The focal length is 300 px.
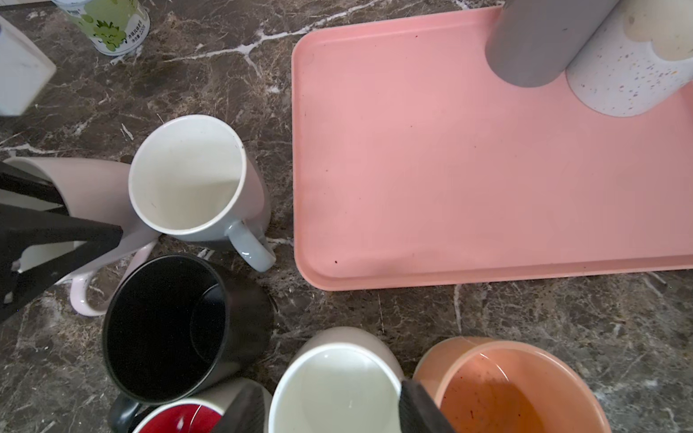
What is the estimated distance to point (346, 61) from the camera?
33.5cm

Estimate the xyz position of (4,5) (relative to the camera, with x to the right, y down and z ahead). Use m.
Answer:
(-0.489, -0.282, 0.413)

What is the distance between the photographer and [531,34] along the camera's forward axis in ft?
0.898

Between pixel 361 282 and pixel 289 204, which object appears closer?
pixel 361 282

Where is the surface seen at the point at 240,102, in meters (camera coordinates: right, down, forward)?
(-0.118, -0.118, 0.331)

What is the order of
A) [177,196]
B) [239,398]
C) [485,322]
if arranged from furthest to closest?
[485,322] > [177,196] > [239,398]

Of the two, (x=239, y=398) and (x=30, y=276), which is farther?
(x=30, y=276)

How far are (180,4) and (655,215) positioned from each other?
552mm

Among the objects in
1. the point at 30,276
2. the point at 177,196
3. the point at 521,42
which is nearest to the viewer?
the point at 30,276

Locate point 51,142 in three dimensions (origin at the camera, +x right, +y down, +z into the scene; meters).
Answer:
(-0.338, -0.079, 0.327)

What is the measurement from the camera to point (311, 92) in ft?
1.070

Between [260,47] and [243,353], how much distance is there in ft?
1.033

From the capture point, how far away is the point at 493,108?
311 mm

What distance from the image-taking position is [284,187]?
0.299m

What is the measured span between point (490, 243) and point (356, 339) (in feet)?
0.503

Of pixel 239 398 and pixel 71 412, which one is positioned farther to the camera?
pixel 71 412

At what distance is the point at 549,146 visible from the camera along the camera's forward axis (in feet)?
0.972

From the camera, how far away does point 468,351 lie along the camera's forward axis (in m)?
0.165

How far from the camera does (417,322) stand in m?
0.257

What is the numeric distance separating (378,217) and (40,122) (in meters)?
0.406

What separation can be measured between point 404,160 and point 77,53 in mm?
423

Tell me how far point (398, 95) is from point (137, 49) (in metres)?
0.322

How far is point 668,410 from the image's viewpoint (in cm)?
23.3
